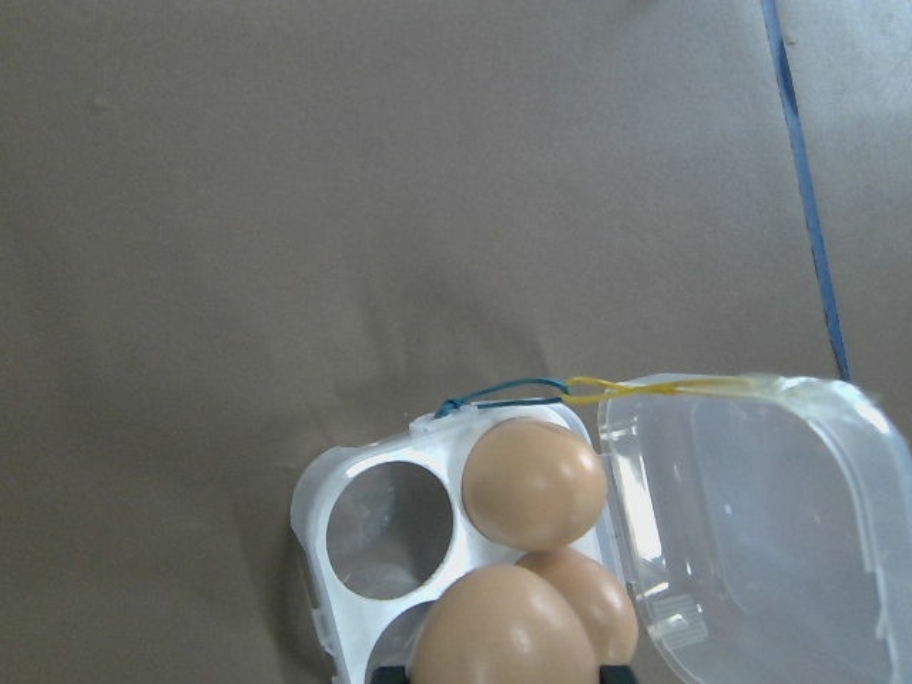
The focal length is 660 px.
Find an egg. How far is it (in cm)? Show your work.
Pixel: (533, 478)
Opposite edges: (466, 463), (601, 508)
Apparent size = sqrt((601 - 466)^2 + (508 - 463)^2) = 142 px
Actual size: about 4.4 cm
Depth = focal length * actual size / apparent size = 660 * 4.4 / 142 = 20.5 cm
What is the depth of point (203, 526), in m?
0.209
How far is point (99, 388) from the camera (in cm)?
19.8
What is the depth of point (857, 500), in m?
0.161
